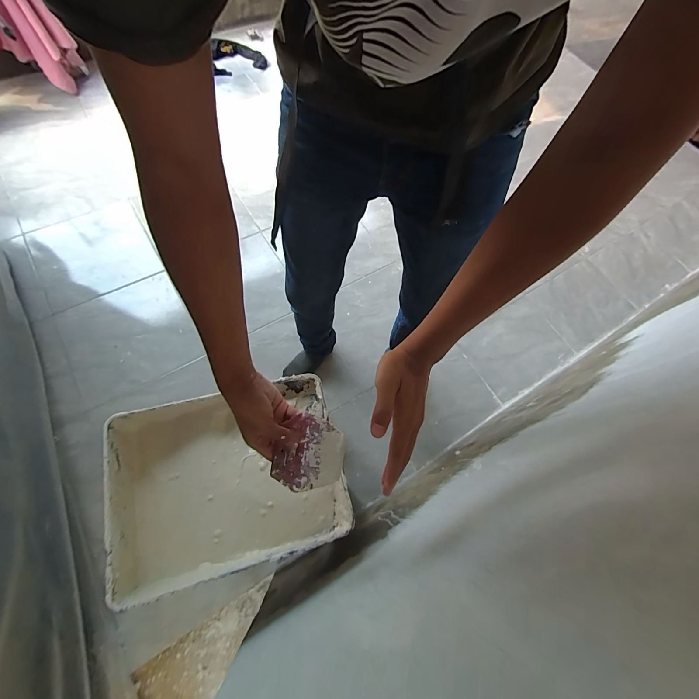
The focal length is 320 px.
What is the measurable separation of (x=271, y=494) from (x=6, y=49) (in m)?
2.066

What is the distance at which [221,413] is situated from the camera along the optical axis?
576 millimetres

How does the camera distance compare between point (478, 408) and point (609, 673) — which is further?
point (478, 408)

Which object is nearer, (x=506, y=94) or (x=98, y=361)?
(x=506, y=94)

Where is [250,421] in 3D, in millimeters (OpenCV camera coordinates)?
(-124, 90, 395)

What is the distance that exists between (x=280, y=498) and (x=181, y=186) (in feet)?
1.513

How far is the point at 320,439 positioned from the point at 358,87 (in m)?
0.444

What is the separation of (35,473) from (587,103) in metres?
1.153

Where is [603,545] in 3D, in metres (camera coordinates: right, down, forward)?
(0.182, 0.141, 0.227)

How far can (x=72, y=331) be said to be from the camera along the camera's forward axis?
1065 mm

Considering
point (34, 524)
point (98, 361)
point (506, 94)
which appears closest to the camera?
point (506, 94)

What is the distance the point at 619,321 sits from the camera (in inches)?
50.78

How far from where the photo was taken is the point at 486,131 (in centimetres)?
39.2

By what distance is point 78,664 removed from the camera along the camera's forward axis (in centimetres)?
59.2

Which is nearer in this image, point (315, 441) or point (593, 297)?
point (315, 441)

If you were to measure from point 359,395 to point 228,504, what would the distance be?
62.5 centimetres

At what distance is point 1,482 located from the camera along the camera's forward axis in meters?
0.632

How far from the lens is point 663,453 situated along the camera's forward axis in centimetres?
28.4

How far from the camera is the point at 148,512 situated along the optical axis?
1.706ft

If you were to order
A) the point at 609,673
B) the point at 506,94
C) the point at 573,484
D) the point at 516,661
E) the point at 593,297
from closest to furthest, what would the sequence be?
the point at 609,673 → the point at 516,661 → the point at 573,484 → the point at 506,94 → the point at 593,297

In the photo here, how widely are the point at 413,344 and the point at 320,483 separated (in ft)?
0.689

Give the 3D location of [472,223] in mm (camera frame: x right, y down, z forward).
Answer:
(199, -203, 511)

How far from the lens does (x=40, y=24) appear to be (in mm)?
1276
